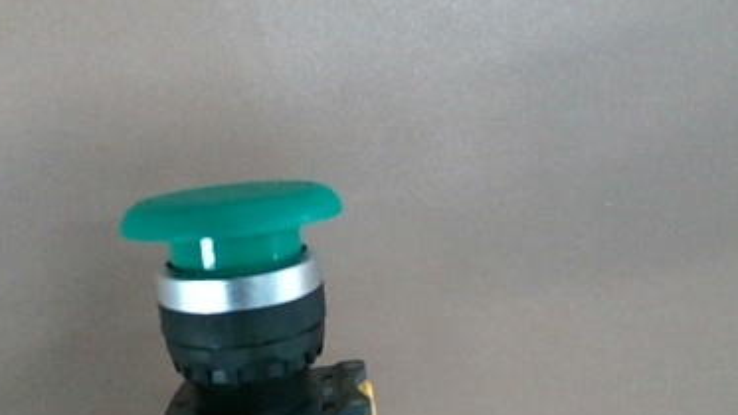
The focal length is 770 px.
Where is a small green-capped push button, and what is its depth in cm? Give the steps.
Pixel: (222, 230)
Endpoints: (134, 240), (315, 222)
Span in pixels = √((315 - 134)² + (240 - 222)²) = 182 px
Actual span ≈ 3.1 cm
Distance = focal length · actual span / span in pixels = 770 · 3.1 / 182 = 13.1 cm
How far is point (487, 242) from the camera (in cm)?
27.1
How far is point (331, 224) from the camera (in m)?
0.267
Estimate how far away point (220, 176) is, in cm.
26.3
